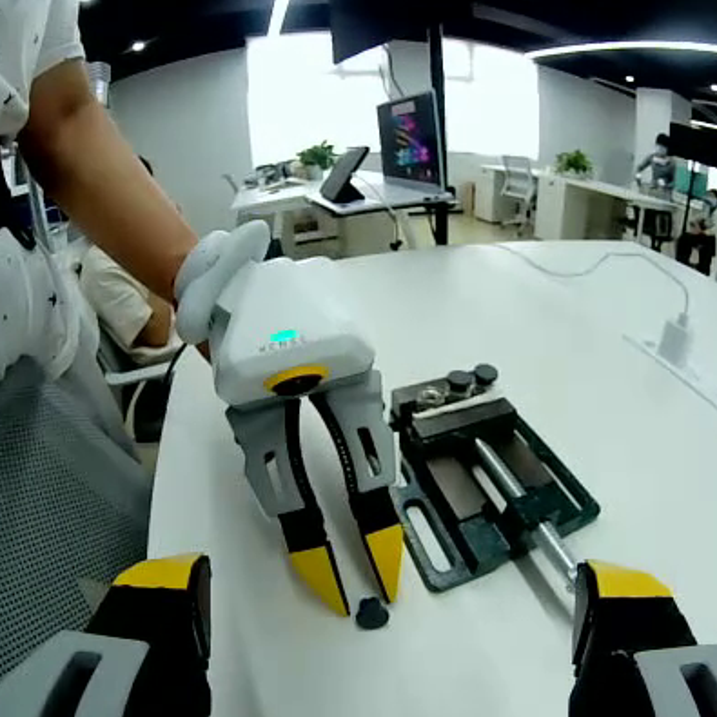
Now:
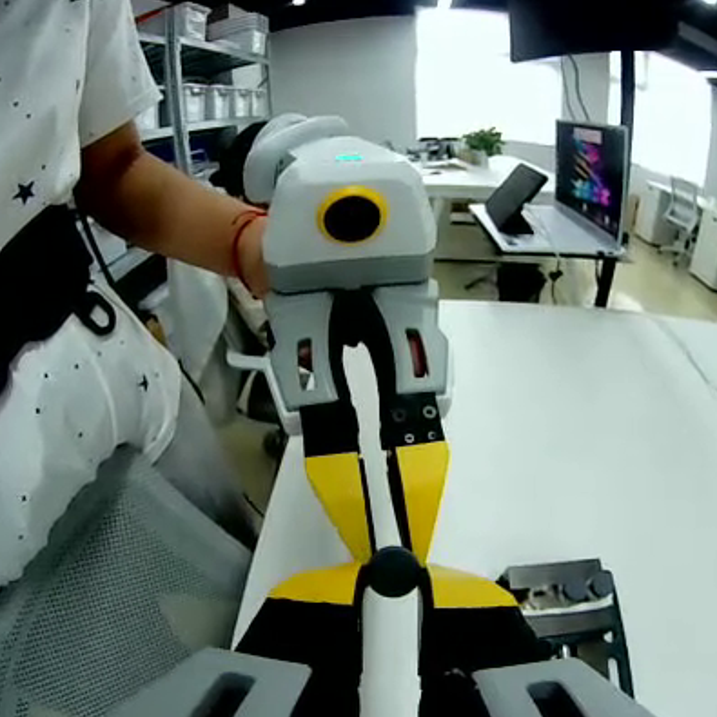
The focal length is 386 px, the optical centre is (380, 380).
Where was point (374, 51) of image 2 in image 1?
[208, 88]
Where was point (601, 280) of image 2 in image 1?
[438, 235]
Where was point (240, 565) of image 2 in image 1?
[142, 488]
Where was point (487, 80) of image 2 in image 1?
[316, 99]
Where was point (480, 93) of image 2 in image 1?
[310, 112]
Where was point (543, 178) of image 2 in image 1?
[366, 149]
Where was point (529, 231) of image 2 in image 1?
[360, 197]
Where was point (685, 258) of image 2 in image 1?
[528, 227]
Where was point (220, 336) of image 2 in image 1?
[97, 359]
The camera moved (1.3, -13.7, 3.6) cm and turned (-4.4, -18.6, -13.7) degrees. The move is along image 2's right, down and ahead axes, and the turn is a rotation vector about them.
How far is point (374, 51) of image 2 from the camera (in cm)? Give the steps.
In image 1: (208, 88)
Lens distortion: too large to triangulate
Estimated depth ≈ 290.8 cm
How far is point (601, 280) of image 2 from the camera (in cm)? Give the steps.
In image 1: (438, 235)
Lens distortion: too large to triangulate
Estimated depth ≈ 75.5 cm
